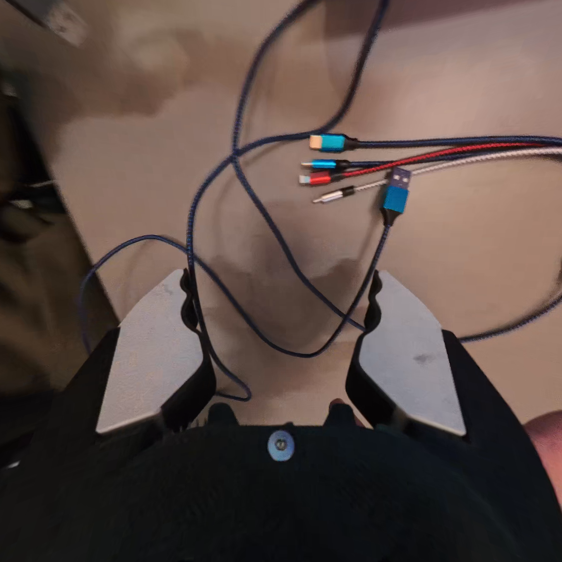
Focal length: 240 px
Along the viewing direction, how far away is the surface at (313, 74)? 14.8 centimeters
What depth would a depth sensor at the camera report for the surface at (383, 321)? 8.7 centimeters
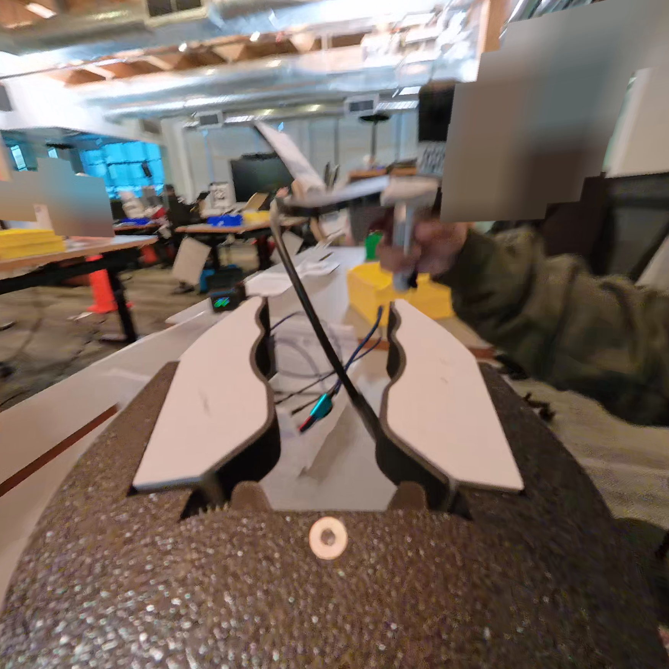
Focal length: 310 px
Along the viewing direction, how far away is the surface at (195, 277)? 329.5 centimeters
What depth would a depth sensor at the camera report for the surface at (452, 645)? 4.1 centimeters
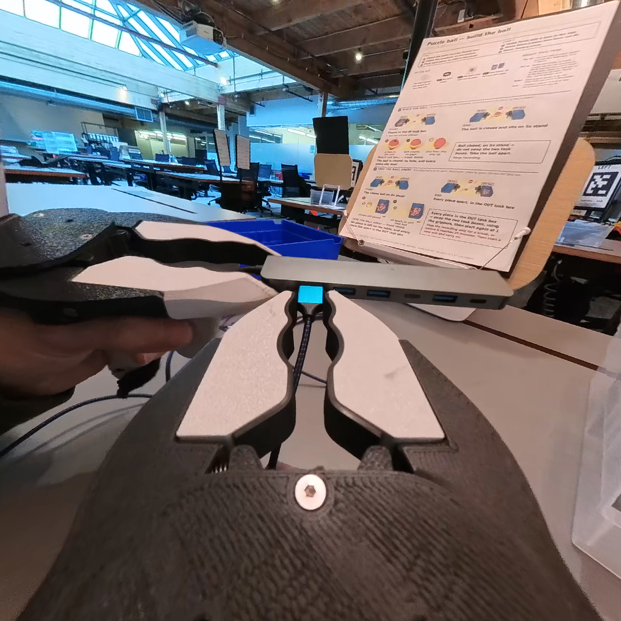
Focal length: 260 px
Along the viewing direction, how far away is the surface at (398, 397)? 7.3 centimeters
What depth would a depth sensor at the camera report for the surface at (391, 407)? 7.1 centimeters
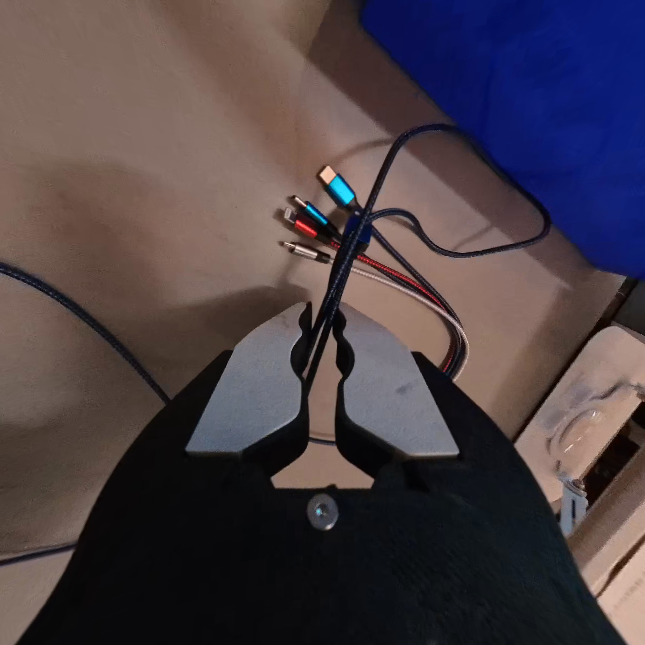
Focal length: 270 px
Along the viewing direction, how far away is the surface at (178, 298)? 15.0 centimeters
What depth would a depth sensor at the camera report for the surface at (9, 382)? 14.1 centimeters
